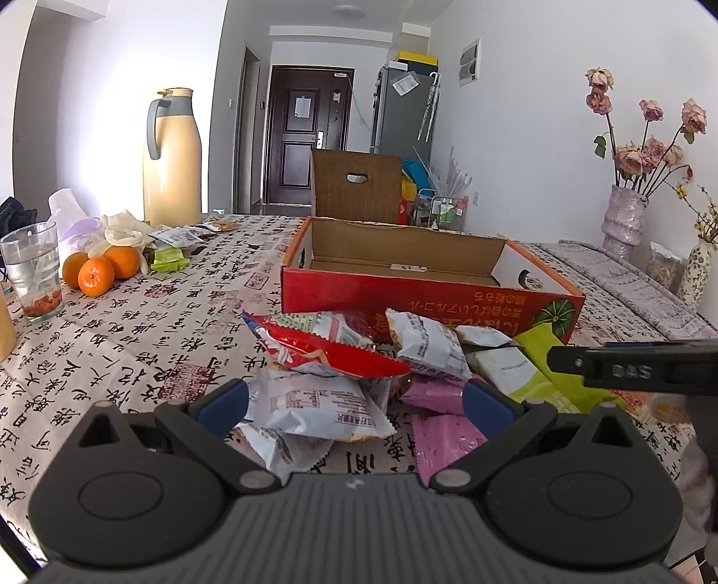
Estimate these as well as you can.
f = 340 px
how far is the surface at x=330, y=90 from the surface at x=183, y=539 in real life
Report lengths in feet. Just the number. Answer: 16.9
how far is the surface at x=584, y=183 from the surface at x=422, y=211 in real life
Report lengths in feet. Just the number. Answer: 4.8
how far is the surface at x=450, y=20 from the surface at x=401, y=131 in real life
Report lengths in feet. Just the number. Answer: 4.3
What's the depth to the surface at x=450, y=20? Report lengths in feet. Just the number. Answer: 7.4
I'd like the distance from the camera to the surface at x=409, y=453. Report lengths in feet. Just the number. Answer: 0.7
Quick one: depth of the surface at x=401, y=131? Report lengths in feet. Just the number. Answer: 9.6
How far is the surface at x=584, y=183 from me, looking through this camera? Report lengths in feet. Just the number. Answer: 3.3
